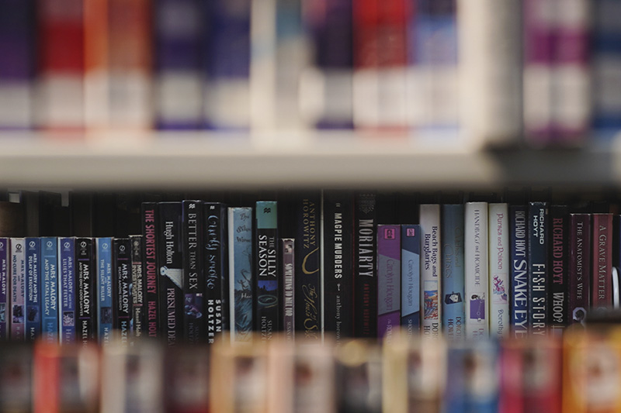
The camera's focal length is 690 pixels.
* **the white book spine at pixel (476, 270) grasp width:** 0.031 m.
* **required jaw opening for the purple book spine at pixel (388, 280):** 0.033 m.
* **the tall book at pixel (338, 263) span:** 0.220 m.
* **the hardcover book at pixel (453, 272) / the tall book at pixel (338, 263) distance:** 0.168 m.
